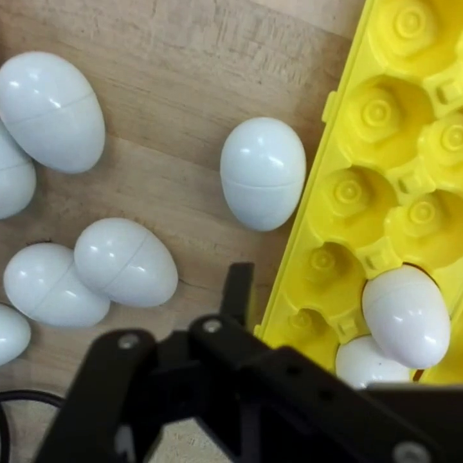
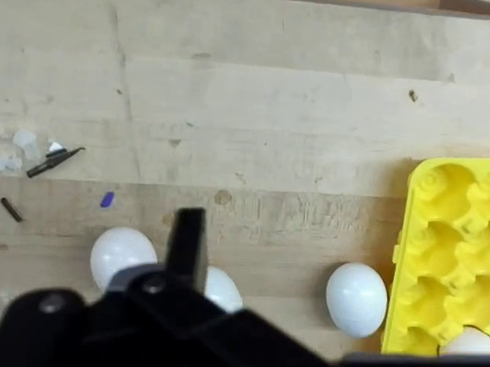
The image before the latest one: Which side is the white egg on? Right
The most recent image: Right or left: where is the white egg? Right
